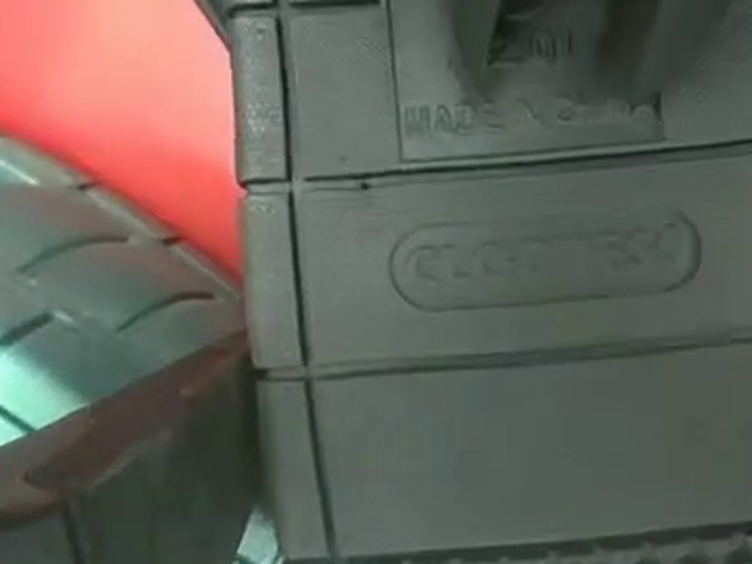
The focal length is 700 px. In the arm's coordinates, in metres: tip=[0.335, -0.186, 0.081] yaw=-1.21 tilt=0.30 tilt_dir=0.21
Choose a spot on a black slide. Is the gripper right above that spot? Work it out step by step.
Black slide: at (541, 366)
Going straight down, the gripper lands at: (550, 339)
Gap right in the picture ≈ -0.004 m
Gap up in the picture ≈ 0.003 m
Picture right, in the arm's axes = (cos(yaw), sin(yaw)) = (cos(-1.21), sin(-1.21)) = (0.353, -0.936)
Picture up, in the arm's axes = (-sin(yaw), cos(yaw)) = (0.936, 0.353)
Move = gap right * picture right + gap up * picture up = -0.004 * (0.353, -0.936) + 0.003 * (0.936, 0.353) = (0.001, 0.005) m
New position = tip + move = (0.335, -0.186) + (0.001, 0.005) = (0.336, -0.181) m
Length of the move = sqrt(0.001^2 + 0.005^2) = 0.005 m
Lined up (within 0.02 m)? 0.005 < 0.02, so yes
